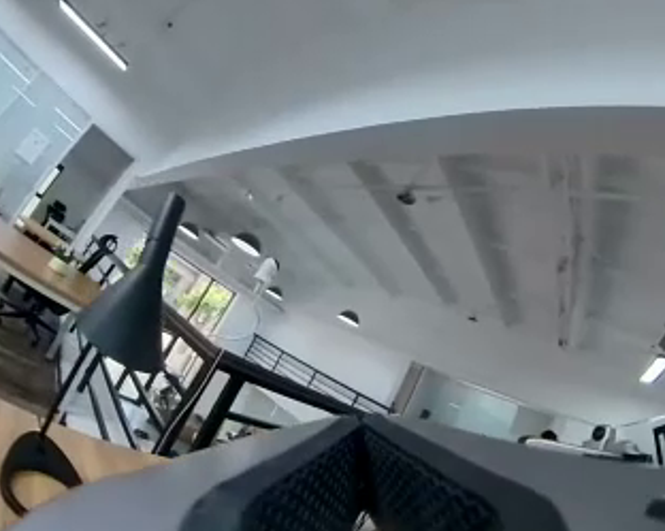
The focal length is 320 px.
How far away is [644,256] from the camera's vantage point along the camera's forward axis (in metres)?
2.60

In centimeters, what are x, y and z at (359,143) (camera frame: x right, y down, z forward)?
(13.0, -61.1, 154.4)

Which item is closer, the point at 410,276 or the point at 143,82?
the point at 143,82

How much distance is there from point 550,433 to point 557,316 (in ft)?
7.24

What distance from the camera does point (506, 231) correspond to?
388.1cm

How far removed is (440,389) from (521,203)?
16.288 feet

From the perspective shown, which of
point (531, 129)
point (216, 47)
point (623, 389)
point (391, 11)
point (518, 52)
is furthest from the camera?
point (623, 389)

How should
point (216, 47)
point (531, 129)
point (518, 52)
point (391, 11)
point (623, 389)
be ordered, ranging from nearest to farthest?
point (531, 129) < point (518, 52) < point (391, 11) < point (216, 47) < point (623, 389)

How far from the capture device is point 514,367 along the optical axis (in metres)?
5.71

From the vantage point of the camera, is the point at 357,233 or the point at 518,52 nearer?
the point at 518,52

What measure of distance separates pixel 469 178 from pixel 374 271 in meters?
3.90

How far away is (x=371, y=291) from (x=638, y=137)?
749.4 cm

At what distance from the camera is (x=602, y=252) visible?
2961mm

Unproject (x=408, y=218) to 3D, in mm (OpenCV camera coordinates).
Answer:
(1203, -747, 4987)

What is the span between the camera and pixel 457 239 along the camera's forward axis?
15.577 ft

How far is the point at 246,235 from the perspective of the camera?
16.754ft

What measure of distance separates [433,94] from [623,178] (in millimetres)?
2214

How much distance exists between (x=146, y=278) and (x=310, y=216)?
5.97 metres

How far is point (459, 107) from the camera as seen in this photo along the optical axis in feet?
3.65

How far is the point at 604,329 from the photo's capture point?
4.18 metres

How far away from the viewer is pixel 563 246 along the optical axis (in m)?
3.32

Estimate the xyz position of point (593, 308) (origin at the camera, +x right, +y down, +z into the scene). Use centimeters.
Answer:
(385.0, 66.3, 391.3)

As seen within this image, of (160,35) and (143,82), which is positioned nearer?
(160,35)
